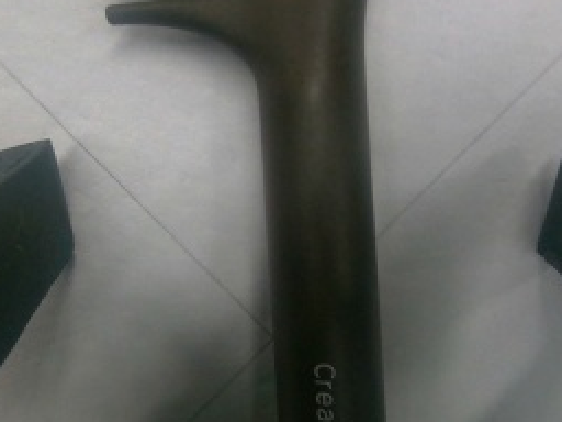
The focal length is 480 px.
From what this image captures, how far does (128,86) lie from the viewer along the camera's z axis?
9.2cm

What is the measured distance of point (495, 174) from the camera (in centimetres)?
9.5

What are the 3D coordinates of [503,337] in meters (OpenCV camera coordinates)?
(0.045, 0.026, 0.098)

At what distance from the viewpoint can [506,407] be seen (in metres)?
0.099

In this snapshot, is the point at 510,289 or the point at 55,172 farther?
the point at 510,289

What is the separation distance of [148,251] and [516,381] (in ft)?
0.261

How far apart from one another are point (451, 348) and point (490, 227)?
0.085 ft

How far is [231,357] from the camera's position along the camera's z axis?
0.096 metres

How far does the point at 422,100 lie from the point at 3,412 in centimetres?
10.4

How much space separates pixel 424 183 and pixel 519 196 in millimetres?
19

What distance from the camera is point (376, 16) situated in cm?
9.2

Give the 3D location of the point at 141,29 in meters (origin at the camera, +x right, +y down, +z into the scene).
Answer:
(-0.027, -0.035, 0.091)

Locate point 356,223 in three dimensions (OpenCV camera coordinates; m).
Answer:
(0.012, 0.002, 0.079)

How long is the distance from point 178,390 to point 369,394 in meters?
0.041

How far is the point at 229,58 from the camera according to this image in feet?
0.302

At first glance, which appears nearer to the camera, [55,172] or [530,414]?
[55,172]

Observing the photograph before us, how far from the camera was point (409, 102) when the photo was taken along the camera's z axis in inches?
3.68

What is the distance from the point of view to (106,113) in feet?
0.301

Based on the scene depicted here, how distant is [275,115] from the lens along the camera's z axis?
8.1 centimetres
